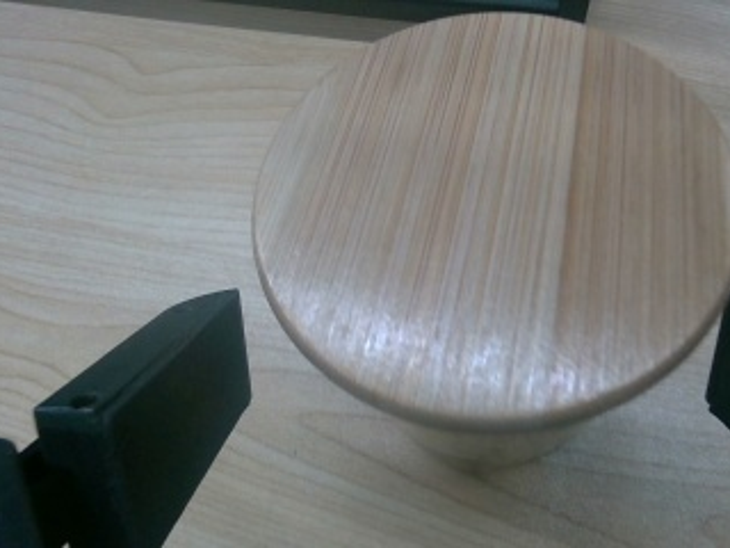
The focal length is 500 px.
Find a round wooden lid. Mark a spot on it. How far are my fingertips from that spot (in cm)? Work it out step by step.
Where the fingertips would meet: pixel (471, 302), depth ≈ 11.2 cm
Round wooden lid: pixel (498, 215), depth ≈ 6.5 cm
Forward = object depth - fingertip depth = 6.5 - 11.2 = -4.7 cm
Right of the fingertips ≈ 0.0 cm
Down from the fingertips ≈ -1.4 cm
Straight-line distance = √(forward² + right² + down²) = √((-4.7)² + 0.0² + (-1.4)²) = 4.9 cm
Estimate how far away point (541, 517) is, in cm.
12.7
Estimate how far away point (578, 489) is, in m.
0.129
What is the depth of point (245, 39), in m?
0.214
